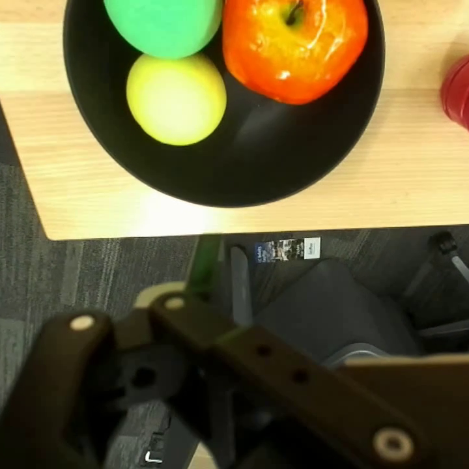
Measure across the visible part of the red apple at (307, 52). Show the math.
True size ≈ 6.8 cm
Edge pixels: (223, 52), (361, 52)
Size in the image = 361 - 223 = 138 px
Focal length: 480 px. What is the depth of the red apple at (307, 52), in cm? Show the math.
Distance = focal length × true size / size in the image = 480 × 6.8 / 138 = 23.7 cm
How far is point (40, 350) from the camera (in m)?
0.10
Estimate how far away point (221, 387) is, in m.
0.10
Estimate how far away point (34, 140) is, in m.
0.34
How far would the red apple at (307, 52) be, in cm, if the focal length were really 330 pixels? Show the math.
Distance = focal length × true size / size in the image = 330 × 6.8 / 138 = 16.3 cm
